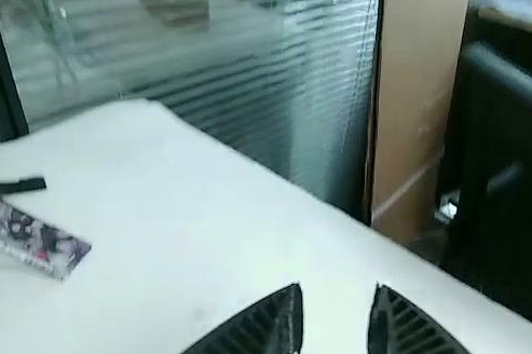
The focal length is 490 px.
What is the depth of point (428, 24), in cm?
117.0
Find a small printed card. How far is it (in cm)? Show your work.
Pixel: (31, 244)
Edge pixels: (18, 260), (40, 220)
Span in the image = sqrt((40 - 18)^2 + (260 - 220)^2) = 46 px
True span: about 4.5 cm
Distance = focal length * true span / span in the image = 490 * 4.5 / 46 = 47.9 cm
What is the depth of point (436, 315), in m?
0.474
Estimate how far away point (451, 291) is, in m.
0.499
